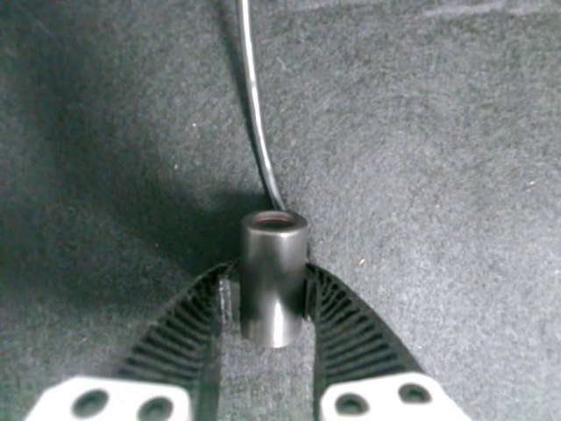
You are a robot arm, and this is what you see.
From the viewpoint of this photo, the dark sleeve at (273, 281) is 4.2 inches away.
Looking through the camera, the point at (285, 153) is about 4.9 inches away.
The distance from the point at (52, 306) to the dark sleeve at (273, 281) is 3.0 inches.
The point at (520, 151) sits 5.0 inches from the camera.
